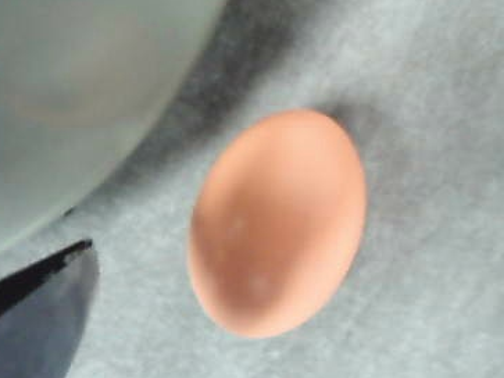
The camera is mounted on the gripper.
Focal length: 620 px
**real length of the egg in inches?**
2.3 inches

